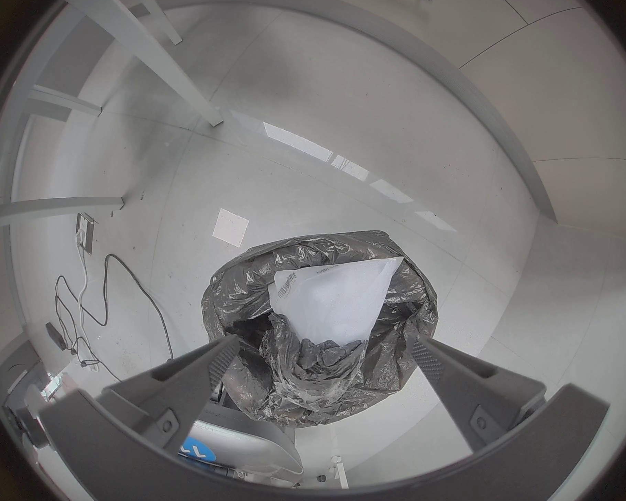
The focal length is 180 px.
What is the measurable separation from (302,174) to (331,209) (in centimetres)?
9.7

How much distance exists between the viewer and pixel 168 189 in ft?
1.082

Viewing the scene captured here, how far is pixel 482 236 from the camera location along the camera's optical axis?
430mm

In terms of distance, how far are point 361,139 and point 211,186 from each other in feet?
1.133

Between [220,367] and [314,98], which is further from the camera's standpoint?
[314,98]

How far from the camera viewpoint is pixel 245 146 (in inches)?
13.06

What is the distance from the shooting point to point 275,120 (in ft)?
1.068

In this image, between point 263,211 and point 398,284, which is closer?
point 398,284

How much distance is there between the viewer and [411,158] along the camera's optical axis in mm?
365

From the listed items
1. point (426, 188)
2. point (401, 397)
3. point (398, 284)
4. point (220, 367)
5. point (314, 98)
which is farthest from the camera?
point (401, 397)

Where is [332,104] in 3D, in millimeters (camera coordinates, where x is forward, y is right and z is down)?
(327, 42, -324)

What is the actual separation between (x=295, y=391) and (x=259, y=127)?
434mm

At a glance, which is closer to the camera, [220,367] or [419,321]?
[220,367]

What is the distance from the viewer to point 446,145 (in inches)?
14.32

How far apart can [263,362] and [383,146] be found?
0.457m

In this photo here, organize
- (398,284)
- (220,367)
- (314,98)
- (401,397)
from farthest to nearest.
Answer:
(401,397) → (314,98) → (398,284) → (220,367)

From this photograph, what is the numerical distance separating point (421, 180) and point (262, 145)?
0.381m

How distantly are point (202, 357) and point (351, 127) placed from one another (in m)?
0.444

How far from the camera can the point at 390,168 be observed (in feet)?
1.205

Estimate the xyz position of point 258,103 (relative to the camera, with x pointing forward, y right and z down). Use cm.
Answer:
(31.3, -12.2, -32.0)

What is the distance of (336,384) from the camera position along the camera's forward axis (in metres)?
0.095

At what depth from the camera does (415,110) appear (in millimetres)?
340

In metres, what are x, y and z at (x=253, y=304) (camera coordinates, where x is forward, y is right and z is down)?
(0.149, -0.053, 0.048)
